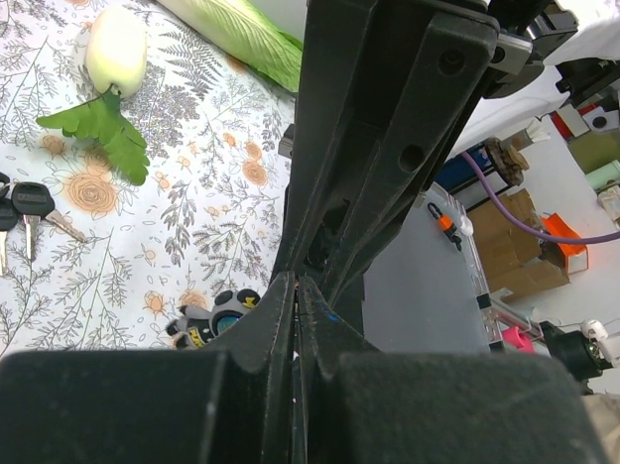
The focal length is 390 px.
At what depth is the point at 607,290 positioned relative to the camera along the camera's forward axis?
6.624 ft

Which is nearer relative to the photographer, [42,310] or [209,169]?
[42,310]

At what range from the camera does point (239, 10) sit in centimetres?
56.6

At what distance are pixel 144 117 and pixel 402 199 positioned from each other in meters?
0.373

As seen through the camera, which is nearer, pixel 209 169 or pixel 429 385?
pixel 429 385

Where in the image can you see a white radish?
(117, 49)

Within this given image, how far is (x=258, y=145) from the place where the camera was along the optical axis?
0.563m

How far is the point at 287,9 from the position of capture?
2.019ft

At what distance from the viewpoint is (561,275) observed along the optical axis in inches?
79.54

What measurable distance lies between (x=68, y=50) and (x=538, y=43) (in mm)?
444

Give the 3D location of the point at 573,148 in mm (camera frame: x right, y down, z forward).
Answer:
(1664, -528, 2475)

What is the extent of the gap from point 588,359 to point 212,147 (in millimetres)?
945

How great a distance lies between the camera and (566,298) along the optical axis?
2.126 meters

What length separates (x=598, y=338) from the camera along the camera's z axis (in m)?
0.900

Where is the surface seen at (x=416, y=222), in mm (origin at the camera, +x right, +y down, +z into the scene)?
(220, -19, 814)

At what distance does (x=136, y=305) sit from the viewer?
1.098ft

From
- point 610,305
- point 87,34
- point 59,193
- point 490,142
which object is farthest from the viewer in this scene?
point 490,142

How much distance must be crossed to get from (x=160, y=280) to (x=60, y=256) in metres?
0.086
